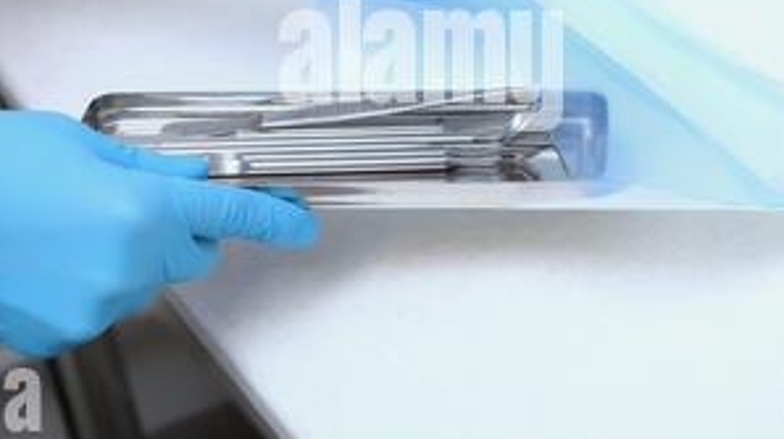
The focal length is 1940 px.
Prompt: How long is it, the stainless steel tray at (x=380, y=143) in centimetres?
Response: 20.0cm

